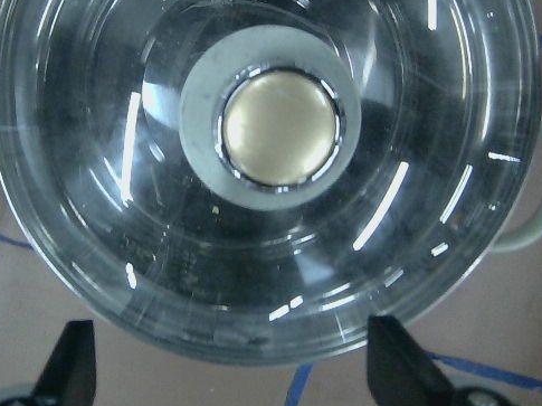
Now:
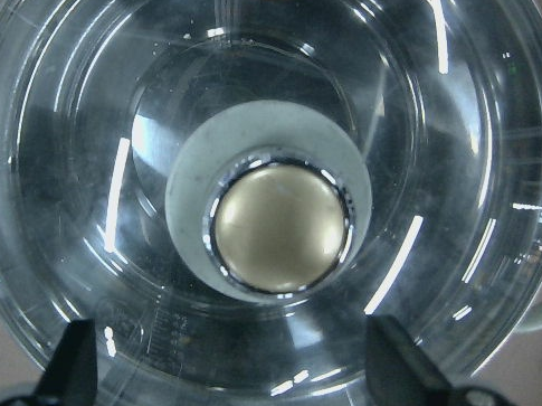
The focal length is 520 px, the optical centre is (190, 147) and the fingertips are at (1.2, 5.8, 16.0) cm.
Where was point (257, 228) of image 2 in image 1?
[260, 127]
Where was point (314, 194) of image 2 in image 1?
[309, 95]
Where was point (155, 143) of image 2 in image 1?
[163, 99]
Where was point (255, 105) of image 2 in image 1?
[257, 29]
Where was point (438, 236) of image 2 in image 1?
[421, 180]
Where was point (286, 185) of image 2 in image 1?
[284, 88]
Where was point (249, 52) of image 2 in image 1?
[250, 9]
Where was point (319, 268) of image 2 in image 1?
[314, 162]
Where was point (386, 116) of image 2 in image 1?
[378, 68]
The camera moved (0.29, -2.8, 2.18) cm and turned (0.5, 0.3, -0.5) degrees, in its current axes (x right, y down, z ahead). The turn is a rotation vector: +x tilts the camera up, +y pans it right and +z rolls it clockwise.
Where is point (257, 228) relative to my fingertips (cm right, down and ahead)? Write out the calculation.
Match in image 1: (260, 127)
Lens distortion: small
Corrected for the turn = (260, 127) rotated by (-0.5, -0.3, 0.5) degrees = (257, 132)
Parallax in y = 132 - 228 = -96 px
Pixels from centre = 132 - 147 = -15 px
Depth = (focal length * move down - pixels from centre * move ahead) / parallax = (520 * (-2.8) - (-15) * 2.18) / (-96) = (-1456 - (-32.7)) / (-96) = -1423.3 / (-96) = 14.8 cm
Right of the camera = (x - centre x) * depth / focal length = (257 - 190) * 14.8 / 520 = 1.9 cm
Down from the camera = (y - centre y) * depth / focal length = (228 - 147) * 14.8 / 520 = 2.3 cm
From the fingertips = (right, down, depth) - fingertips = (1.9, 2.3, 14.8) - (1.2, 5.8, 16.0) = (0.7, -3.5, -1.2) cm
Would closing now pinch that exact spot? no
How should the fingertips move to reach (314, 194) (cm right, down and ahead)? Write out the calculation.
Match in image 1: (309, 95)
Lens distortion: small
Corrected for the turn = (309, 95) rotated by (-0.5, -0.3, 0.5) degrees = (306, 101)
Parallax in y = 101 - 194 = -93 px
Pixels from centre = 101 - 147 = -46 px
Depth = (focal length * move down - pixels from centre * move ahead) / parallax = (520 * (-2.8) - (-46) * 2.18) / (-93) = (-1456 - (-100.28)) / (-93) = -1355.72 / (-93) = 14.6 cm
Right of the camera = (x - centre x) * depth / focal length = (314 - 190) * 14.6 / 520 = 3.5 cm
Down from the camera = (y - centre y) * depth / focal length = (194 - 147) * 14.6 / 520 = 1.3 cm
From the fingertips = (right, down, depth) - fingertips = (3.5, 1.3, 14.6) - (1.2, 5.8, 16.0) = (2.3, -4.5, -1.4) cm
Would closing now pinch that exact spot? no
